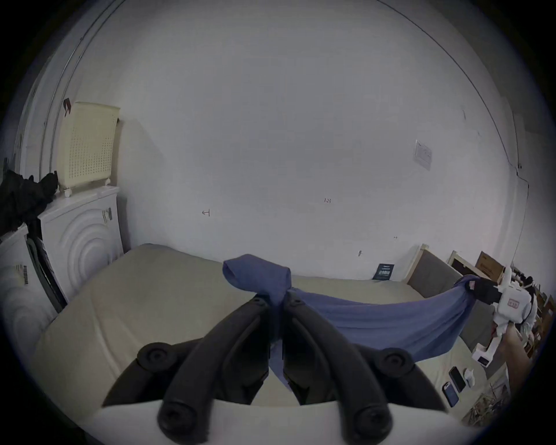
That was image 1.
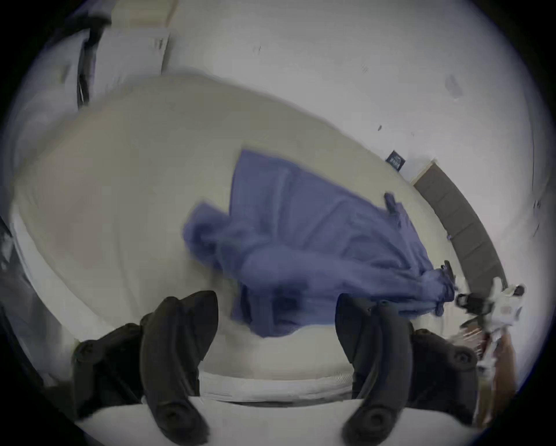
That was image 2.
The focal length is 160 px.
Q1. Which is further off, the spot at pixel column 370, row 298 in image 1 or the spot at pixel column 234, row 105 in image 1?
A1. spot at pixel column 370, row 298 in image 1

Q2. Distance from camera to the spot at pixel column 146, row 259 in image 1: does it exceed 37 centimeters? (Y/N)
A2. Y.

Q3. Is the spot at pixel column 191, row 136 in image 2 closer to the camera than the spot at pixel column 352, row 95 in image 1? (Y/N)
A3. Y.

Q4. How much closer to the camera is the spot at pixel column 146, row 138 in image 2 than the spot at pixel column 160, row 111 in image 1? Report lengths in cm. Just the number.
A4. 41.0

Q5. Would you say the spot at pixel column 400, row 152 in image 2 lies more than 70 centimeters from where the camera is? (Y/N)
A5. Y.

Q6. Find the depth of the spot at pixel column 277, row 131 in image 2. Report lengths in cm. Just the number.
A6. 42.1

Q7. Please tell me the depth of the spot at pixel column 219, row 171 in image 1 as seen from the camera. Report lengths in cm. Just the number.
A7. 77.8

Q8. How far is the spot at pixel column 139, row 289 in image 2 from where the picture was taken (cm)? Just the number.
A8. 11.7

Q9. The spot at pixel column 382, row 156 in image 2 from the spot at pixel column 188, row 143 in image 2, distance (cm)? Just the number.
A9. 134.1

